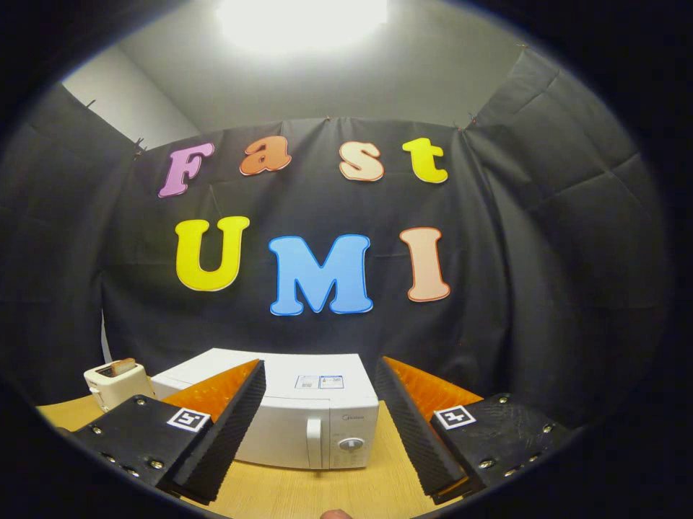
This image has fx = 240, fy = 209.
**Estimate the distance between the camera and the surface at (314, 124).**
Roughly 96.4 centimeters from the viewpoint.

**Please tell me the depth of the surface at (214, 313) as seen from the camera.**
72.9 centimeters.

**Need depth of the surface at (250, 298) from the camera.**
75.7 centimeters.

**In this picture, how far from the camera is the surface at (372, 164)?**
Depth: 91.2 centimeters.

**I need to know: is the surface at (297, 254) over 36 centimeters from the camera? (yes/no)**
Yes

**Tell me the distance from the viewpoint to the surface at (420, 354).**
About 74.0 centimeters.

**Let me check the distance from the surface at (297, 254) to the surface at (250, 298).**
I get 24.3 centimeters.

**What depth would a depth sensor at the camera report for the surface at (179, 355)?**
Around 66.4 centimeters.

